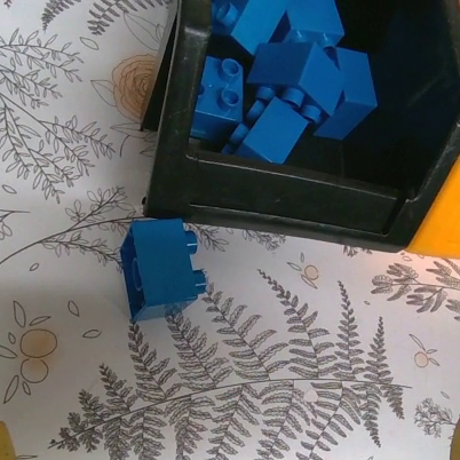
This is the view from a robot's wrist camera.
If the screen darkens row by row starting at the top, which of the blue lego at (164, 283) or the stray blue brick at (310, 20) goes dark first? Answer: The stray blue brick.
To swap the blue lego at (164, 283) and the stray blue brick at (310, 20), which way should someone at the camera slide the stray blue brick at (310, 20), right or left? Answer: Left.
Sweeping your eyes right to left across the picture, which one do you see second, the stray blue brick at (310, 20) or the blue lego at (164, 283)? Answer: The blue lego.
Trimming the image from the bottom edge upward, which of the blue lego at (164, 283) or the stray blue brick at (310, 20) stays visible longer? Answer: The stray blue brick.
